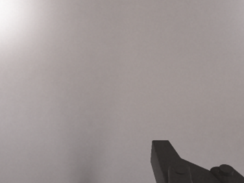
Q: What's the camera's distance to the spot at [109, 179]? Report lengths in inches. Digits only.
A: 22.2
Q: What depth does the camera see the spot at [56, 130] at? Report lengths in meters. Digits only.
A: 0.518
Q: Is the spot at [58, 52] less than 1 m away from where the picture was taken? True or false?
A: true
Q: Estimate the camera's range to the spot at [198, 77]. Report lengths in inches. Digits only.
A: 20.0
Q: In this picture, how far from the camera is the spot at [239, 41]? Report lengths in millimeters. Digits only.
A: 492
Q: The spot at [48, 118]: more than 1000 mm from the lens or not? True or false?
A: false
